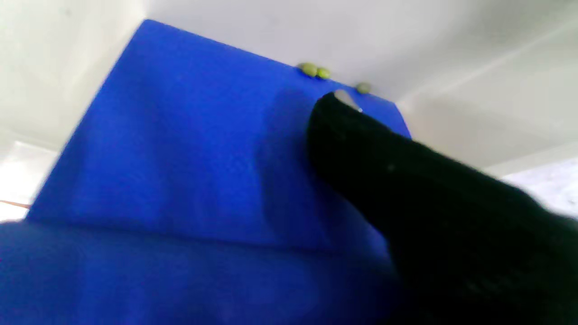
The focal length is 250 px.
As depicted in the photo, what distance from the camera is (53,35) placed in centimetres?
9.8

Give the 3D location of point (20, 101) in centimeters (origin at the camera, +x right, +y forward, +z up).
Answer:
(-14.5, 13.3, 3.5)

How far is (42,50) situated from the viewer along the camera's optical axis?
4.14 inches

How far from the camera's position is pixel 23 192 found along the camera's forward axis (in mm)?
169

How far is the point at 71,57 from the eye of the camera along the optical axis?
0.108 meters

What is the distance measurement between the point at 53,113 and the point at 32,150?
5.8 cm

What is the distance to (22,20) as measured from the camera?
0.093 m

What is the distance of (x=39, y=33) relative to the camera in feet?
0.320

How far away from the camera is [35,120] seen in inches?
5.86

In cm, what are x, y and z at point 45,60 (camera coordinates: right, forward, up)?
(-10.8, 11.0, 4.7)

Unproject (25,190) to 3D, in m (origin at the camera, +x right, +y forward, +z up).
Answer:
(-0.181, 0.170, -0.018)

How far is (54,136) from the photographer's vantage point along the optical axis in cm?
16.5

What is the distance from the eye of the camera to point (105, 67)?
0.112m

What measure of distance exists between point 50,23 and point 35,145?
0.410 ft
